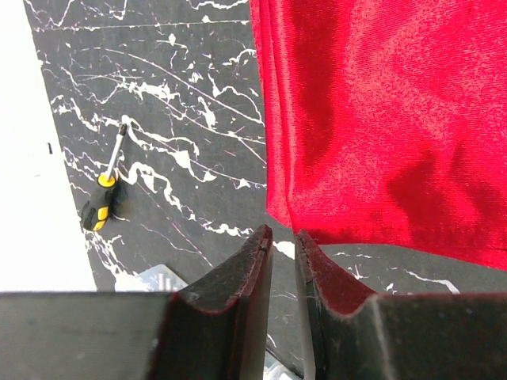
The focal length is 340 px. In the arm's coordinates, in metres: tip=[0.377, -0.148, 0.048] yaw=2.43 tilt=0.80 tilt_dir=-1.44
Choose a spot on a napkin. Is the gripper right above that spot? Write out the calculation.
Napkin: at (448, 119)
Where the gripper would land: (301, 221)
Error right in the picture ~ 0.053 m
Error up in the picture ~ 0.051 m
Picture right, in the arm's axes = (cos(yaw), sin(yaw)) = (cos(2.43), sin(2.43)) = (-0.757, 0.653)
Picture up, in the arm's axes = (-sin(yaw), cos(yaw)) = (-0.653, -0.757)
Move = error right * picture right + error up * picture up = 0.053 * (-0.757, 0.653) + 0.051 * (-0.653, -0.757) = (-0.073, -0.004) m
Goal = tip + move = (0.377, -0.148) + (-0.073, -0.004) = (0.304, -0.152) m
Length of the move = sqrt((-0.073)**2 + (-0.004)**2) = 0.073 m
Lined up (within 0.02 m)? 0.073 >= 0.02, so no
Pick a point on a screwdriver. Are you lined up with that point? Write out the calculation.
Screwdriver: at (101, 202)
Where the gripper would land: (301, 221)
Error right in the picture ~ -0.253 m
Error up in the picture ~ -0.061 m, after correcting for the viewing angle (in raw pixels, the point is above the landing spot)
Picture right, in the arm's axes = (cos(yaw), sin(yaw)) = (cos(2.43), sin(2.43)) = (-0.757, 0.653)
Picture up, in the arm's axes = (-sin(yaw), cos(yaw)) = (-0.653, -0.757)
Move = error right * picture right + error up * picture up = -0.253 * (-0.757, 0.653) + (-0.061) * (-0.653, -0.757) = (0.231, -0.119) m
Goal = tip + move = (0.377, -0.148) + (0.231, -0.119) = (0.608, -0.267) m
Length of the move = sqrt(0.231**2 + (-0.119)**2) = 0.260 m
Lined up (within 0.02 m)? 0.260 >= 0.02, so no
